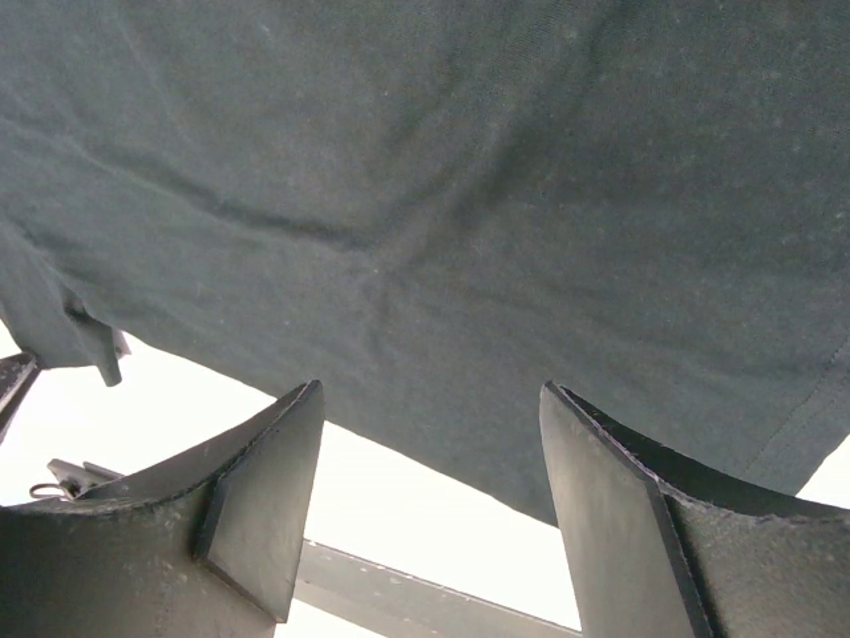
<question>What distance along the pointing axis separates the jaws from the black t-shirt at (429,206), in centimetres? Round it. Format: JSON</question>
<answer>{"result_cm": 9}</answer>
